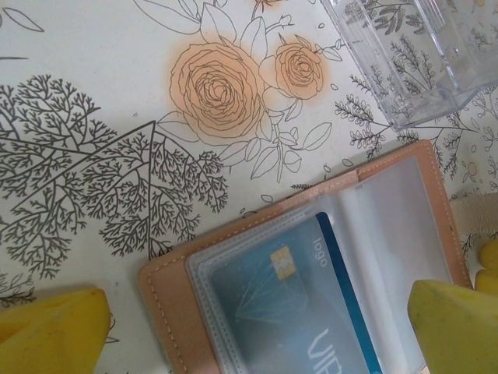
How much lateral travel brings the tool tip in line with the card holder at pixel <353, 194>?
Right by 0.044 metres.
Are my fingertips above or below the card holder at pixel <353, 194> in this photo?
Below.
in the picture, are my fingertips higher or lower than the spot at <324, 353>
Higher.
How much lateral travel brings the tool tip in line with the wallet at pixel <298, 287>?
Right by 0.016 metres.
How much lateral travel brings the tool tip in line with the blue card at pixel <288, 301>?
Right by 0.012 metres.
